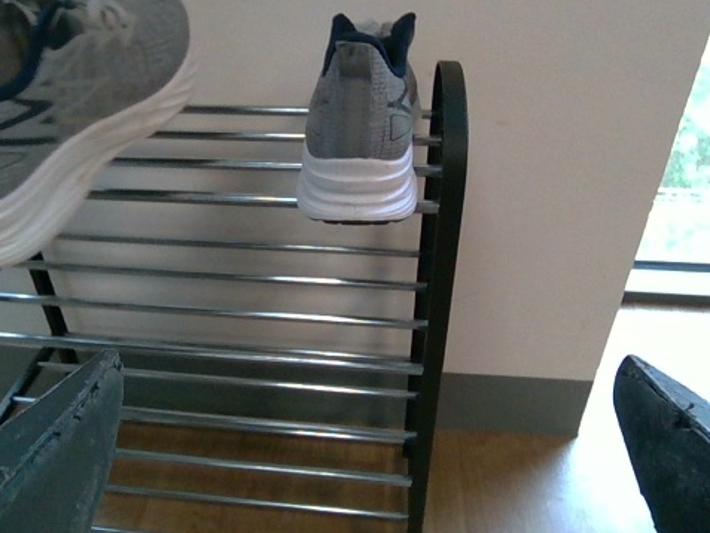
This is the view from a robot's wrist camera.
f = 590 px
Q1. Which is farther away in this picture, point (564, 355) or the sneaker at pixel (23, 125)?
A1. Point (564, 355)

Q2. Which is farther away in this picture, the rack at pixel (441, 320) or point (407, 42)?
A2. The rack at pixel (441, 320)

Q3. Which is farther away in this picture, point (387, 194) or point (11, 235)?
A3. Point (387, 194)

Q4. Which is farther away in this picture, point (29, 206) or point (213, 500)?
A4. Point (213, 500)

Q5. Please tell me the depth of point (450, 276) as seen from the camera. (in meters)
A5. 0.464 meters

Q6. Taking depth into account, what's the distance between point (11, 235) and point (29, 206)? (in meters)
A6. 0.018 meters

